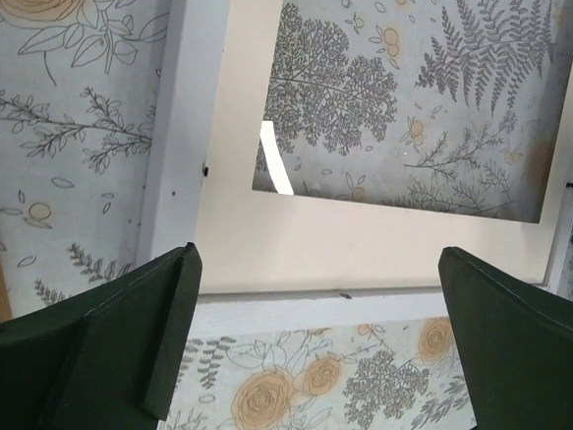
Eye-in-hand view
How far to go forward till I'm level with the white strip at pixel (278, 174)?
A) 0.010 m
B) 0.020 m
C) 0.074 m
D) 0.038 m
C) 0.074 m

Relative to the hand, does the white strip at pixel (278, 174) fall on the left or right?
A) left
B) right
A) left

